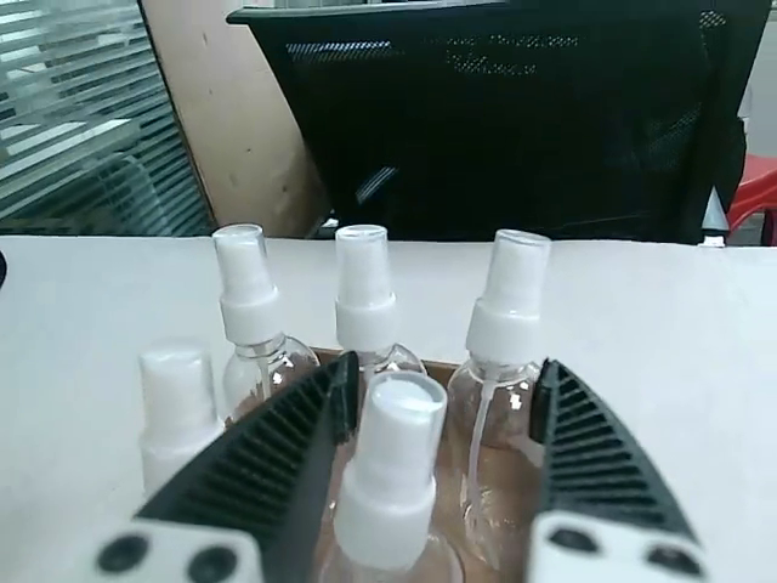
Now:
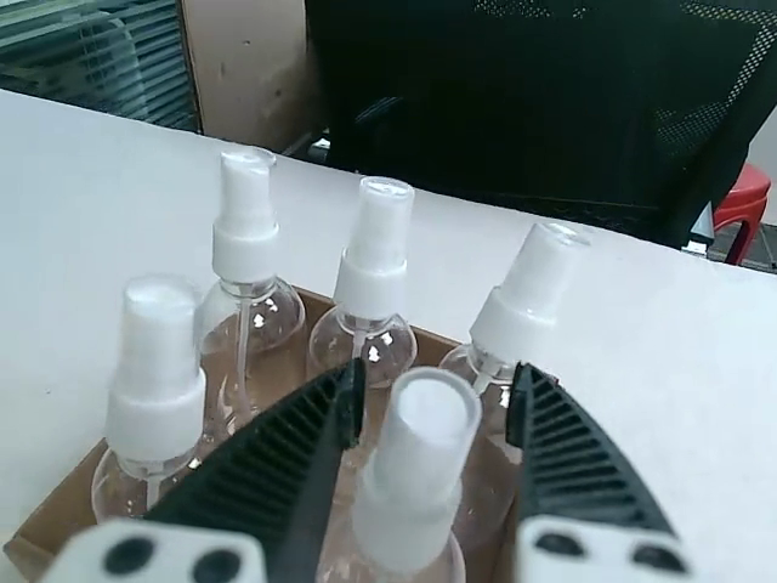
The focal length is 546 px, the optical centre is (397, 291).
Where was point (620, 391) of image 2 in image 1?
[649, 392]
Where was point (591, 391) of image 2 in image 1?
[619, 397]
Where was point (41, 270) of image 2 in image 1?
[84, 385]
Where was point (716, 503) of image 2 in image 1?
out of view
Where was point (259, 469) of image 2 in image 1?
on the gripper
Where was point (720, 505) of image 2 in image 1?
out of view
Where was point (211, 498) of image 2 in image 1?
on the gripper
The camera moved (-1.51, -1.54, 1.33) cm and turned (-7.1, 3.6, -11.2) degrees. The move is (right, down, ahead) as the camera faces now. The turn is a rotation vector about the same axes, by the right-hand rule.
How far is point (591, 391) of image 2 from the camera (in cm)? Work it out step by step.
Match in image 1: (619, 397)
Lens distortion: small
Corrected for the turn = (619, 397) rotated by (7.1, -3.6, 11.2) degrees = (559, 363)
Parallax in x = 559 - 591 = -32 px
Pixels from centre = 559 - 397 = 162 px
Depth = (focal length * move right - pixels from centre * move ahead) / parallax = (546 * (-1.51) - 162 * 1.33) / (-32) = (-824.46 - 215.46) / (-32) = -1039.92 / (-32) = 32.5 cm
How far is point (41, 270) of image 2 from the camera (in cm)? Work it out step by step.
Match in image 1: (84, 385)
Lens distortion: small
Corrected for the turn = (84, 385) rotated by (7.1, -3.6, 11.2) degrees = (33, 251)
Parallax in y = 251 - 270 = -19 px
Pixels from centre = 251 - 291 = -40 px
Depth = (focal length * move down - pixels from centre * move ahead) / parallax = (546 * (-1.54) - (-40) * 1.33) / (-19) = (-840.84 - (-53.2)) / (-19) = -787.64 / (-19) = 41.5 cm
